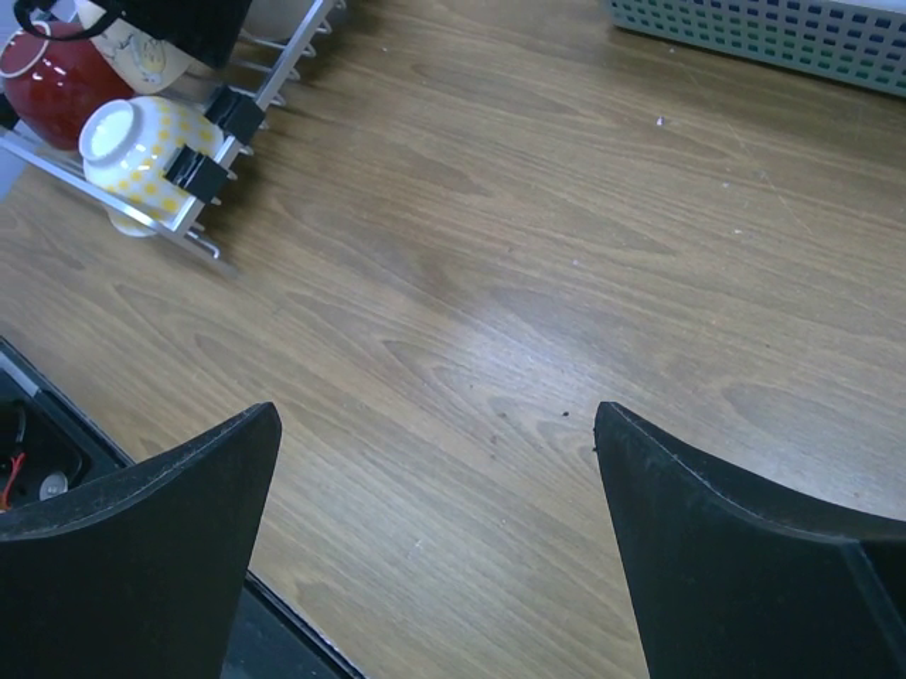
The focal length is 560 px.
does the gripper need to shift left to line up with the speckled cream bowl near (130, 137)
Yes.
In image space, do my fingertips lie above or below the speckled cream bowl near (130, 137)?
Below.
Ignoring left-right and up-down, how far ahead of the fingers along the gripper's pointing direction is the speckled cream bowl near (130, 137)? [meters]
About 0.296 m.
